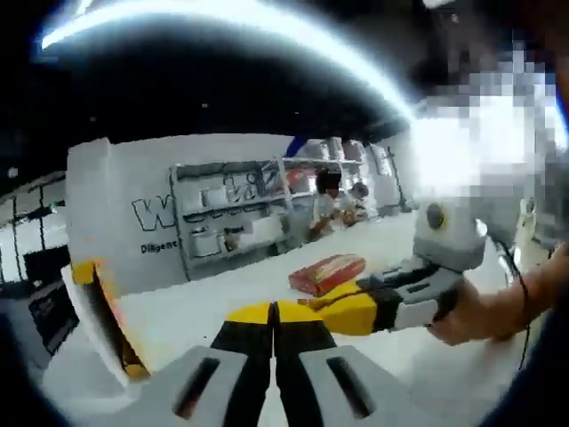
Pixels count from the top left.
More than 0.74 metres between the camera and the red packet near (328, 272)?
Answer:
Nope
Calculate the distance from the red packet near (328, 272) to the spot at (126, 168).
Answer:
2.85 metres
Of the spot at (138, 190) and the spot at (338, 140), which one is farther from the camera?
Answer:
The spot at (338, 140)
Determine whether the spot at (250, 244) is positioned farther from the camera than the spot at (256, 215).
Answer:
Nope
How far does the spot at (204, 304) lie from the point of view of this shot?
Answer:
0.57 metres
